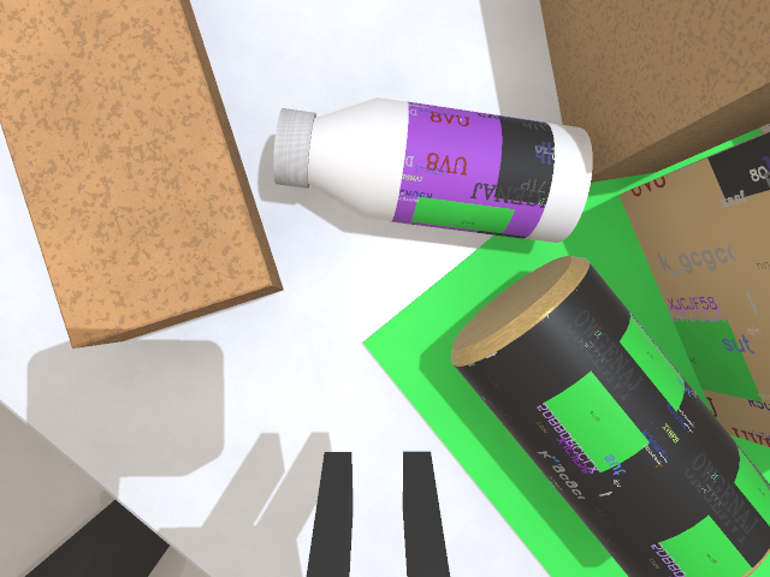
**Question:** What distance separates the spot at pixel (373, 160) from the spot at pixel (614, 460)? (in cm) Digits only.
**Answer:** 13.5

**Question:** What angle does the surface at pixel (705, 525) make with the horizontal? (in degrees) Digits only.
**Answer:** 10

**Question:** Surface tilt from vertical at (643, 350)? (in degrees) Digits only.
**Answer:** 53

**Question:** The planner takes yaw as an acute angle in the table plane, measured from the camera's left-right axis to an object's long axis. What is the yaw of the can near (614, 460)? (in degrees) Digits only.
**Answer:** 50

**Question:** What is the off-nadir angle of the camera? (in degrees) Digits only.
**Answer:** 6

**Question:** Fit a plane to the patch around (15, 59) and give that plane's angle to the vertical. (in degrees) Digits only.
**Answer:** 90

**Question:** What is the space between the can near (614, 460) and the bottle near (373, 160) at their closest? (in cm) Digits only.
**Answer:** 0.8

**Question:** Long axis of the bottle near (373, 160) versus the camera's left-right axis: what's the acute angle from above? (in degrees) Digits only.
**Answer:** 6

